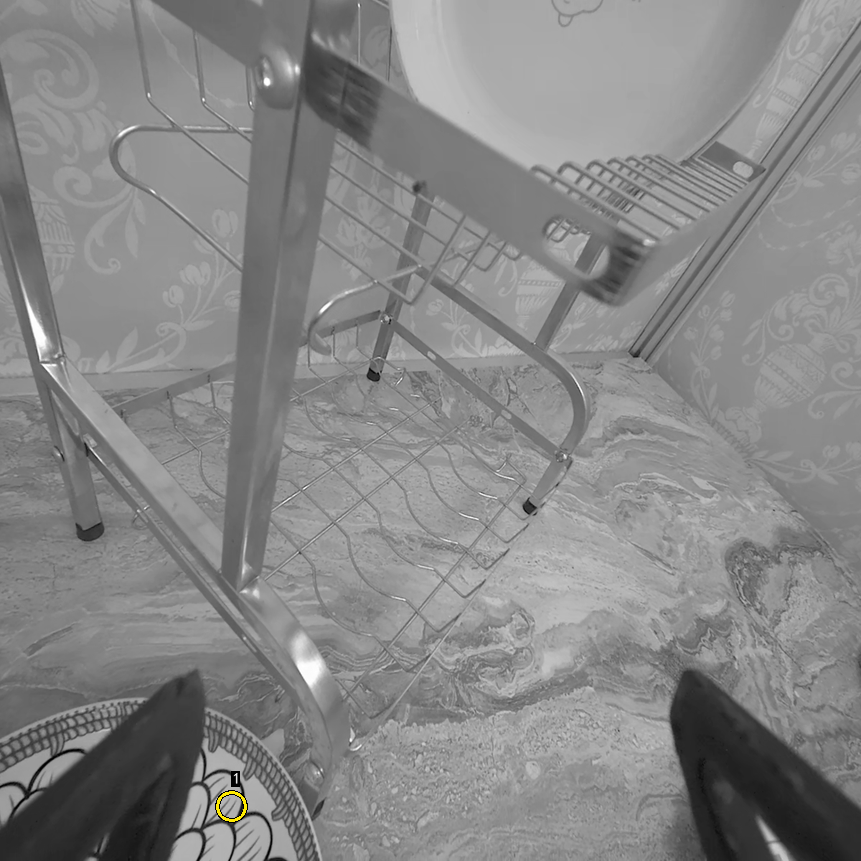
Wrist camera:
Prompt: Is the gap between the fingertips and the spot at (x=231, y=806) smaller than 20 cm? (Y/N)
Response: N

